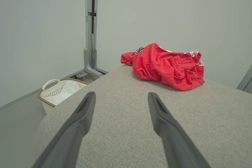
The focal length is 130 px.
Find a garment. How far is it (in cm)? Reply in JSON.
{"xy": [165, 67], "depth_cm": 37.8}
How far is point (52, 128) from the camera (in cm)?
26.4
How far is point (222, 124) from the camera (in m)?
0.278
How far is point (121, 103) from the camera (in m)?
0.313
